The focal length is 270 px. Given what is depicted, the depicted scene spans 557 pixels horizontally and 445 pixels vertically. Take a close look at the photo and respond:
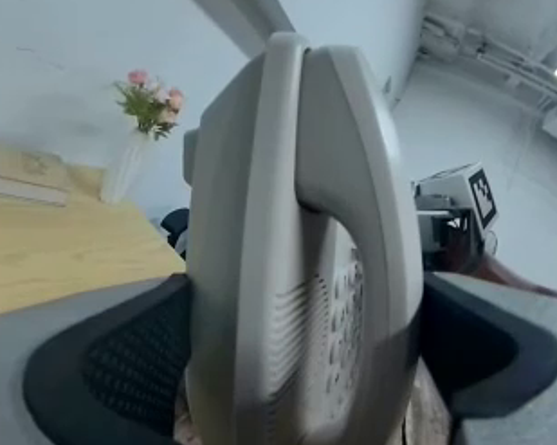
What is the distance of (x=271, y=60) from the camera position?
0.234 feet

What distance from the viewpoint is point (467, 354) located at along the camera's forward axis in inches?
2.41

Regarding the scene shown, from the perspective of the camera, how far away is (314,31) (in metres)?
0.916

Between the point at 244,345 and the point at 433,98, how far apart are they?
12.807ft

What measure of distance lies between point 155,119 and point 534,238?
430.6 cm

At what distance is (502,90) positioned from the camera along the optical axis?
2604mm

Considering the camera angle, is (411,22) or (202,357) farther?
(411,22)

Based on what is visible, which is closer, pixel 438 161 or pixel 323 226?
pixel 323 226

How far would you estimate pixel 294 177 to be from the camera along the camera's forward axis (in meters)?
0.076

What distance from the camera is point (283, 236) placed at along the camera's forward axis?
0.246 ft

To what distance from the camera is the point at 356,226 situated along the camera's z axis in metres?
0.071

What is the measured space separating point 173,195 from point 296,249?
3.763ft

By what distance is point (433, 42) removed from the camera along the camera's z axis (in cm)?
247.0

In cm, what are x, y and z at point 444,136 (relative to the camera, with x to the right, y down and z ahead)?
(215.7, -104.1, 301.0)

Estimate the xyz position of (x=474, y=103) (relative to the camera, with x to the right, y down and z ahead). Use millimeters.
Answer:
(2598, -1452, 2783)

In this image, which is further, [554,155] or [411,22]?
[554,155]
